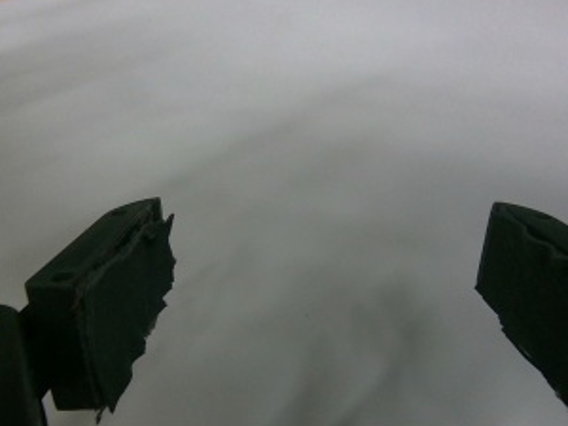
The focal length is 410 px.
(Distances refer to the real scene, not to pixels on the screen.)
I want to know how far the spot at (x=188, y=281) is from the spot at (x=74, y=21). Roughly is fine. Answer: 28cm
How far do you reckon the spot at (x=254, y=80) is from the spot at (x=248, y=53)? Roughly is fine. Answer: 4cm
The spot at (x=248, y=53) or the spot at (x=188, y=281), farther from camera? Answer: the spot at (x=248, y=53)
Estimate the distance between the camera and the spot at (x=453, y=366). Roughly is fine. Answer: 16cm
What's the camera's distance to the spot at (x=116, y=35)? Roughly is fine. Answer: 32cm
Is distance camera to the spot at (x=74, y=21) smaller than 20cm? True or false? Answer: false
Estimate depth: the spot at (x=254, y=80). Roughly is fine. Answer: 28cm
